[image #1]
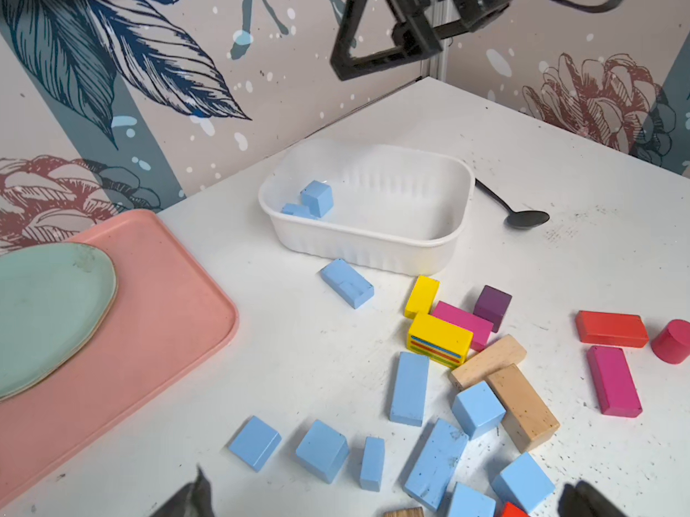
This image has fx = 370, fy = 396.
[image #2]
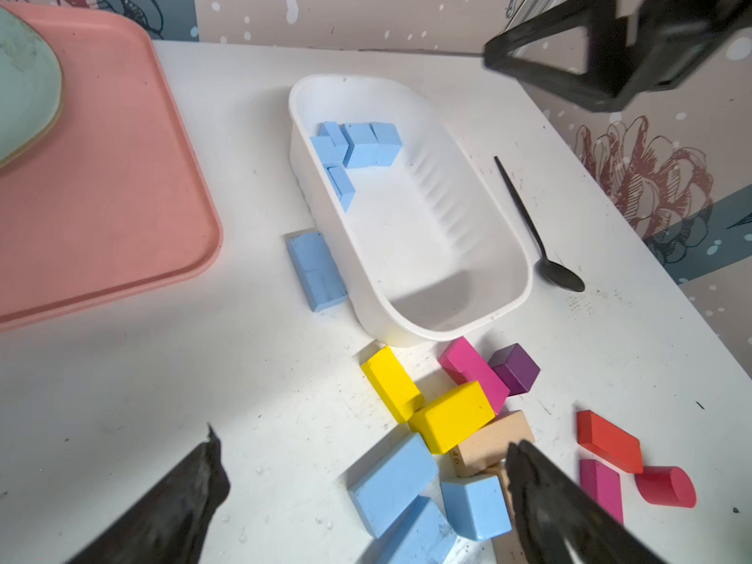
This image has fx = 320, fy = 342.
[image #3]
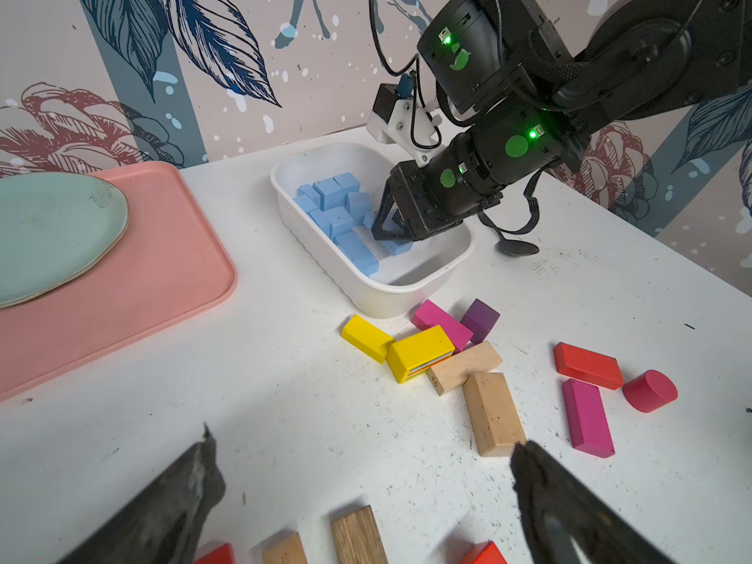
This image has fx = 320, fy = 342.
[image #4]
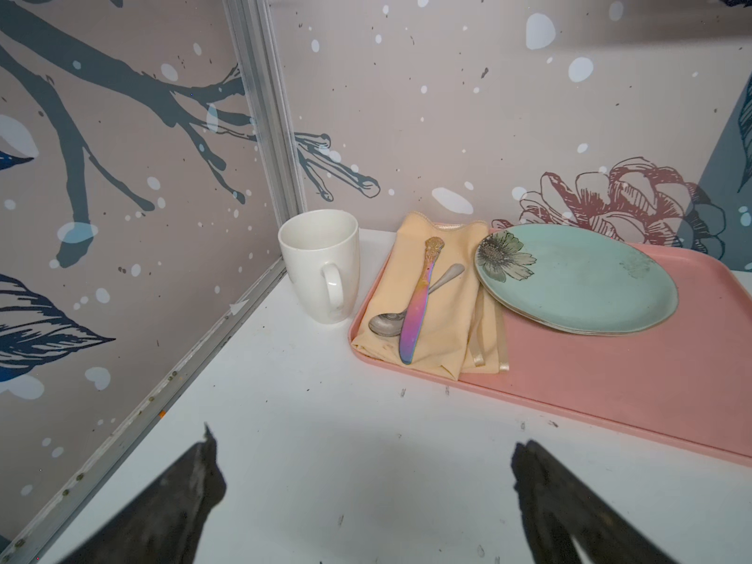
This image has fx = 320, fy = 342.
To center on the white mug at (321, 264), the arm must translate left.
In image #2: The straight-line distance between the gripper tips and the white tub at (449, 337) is 0.133 m.
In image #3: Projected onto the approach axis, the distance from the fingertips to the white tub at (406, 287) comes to 0.196 m.
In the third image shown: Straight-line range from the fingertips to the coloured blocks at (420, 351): 0.209 m.
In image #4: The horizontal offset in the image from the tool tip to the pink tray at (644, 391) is 0.237 m to the right.
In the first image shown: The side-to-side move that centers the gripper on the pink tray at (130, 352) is 0.254 m to the left.
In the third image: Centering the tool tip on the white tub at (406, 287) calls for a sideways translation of 0.042 m to the right.
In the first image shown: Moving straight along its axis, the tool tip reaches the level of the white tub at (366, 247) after 0.330 m.
